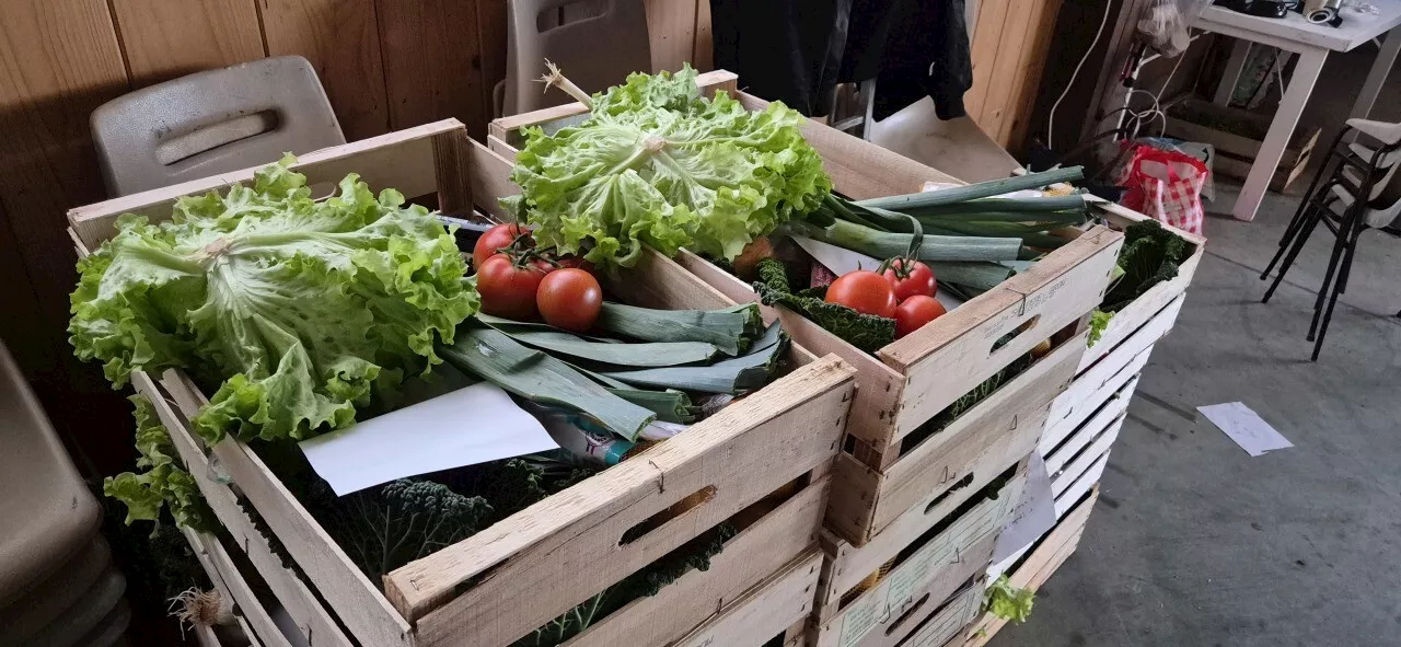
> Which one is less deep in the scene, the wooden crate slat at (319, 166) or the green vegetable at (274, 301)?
The green vegetable
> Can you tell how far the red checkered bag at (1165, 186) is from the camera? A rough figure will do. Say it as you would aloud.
Two hundred seventeen centimetres
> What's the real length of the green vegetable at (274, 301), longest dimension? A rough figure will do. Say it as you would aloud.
Twenty-seven centimetres
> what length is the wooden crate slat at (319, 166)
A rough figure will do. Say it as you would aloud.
Thirty-six centimetres
